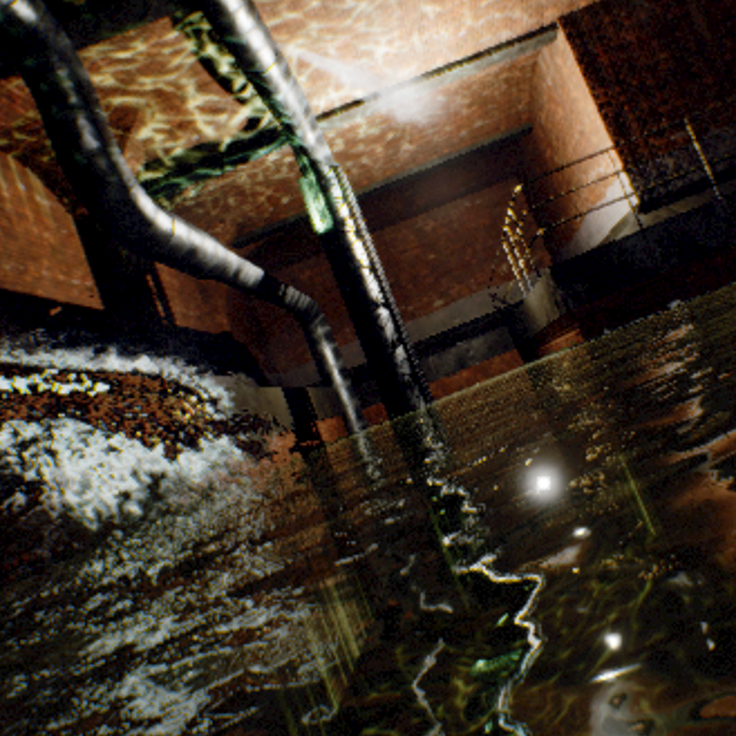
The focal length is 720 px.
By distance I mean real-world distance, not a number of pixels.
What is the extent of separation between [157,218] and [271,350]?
14.8 meters

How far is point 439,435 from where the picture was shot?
12197 millimetres

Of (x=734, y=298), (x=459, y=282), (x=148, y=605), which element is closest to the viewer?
(x=148, y=605)

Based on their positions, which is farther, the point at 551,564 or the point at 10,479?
the point at 551,564

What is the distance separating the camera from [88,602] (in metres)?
5.66

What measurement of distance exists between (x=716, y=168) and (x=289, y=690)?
1053cm

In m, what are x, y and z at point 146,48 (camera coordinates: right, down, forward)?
(-2.92, -4.34, 9.72)

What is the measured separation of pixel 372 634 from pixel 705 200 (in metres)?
8.99

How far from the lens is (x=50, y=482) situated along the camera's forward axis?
221 inches

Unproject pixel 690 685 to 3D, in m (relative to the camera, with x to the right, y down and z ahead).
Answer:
(3.56, 3.45, 7.77)

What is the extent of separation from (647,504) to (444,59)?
835 cm

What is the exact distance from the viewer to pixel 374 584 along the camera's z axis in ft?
45.7

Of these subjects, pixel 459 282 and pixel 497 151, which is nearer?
pixel 497 151

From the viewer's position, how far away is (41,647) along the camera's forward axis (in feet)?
16.5

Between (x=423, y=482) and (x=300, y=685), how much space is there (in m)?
4.41

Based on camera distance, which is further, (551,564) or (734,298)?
(551,564)

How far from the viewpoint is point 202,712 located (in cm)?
646

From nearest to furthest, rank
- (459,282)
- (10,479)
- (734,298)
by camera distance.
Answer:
(10,479) < (734,298) < (459,282)

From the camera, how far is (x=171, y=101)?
452 inches

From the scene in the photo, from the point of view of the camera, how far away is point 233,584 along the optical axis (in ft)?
25.4

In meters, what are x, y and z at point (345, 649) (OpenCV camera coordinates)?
(-0.23, 3.95, 10.62)

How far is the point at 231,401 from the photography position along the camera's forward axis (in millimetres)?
9628

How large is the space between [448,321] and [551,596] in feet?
37.2
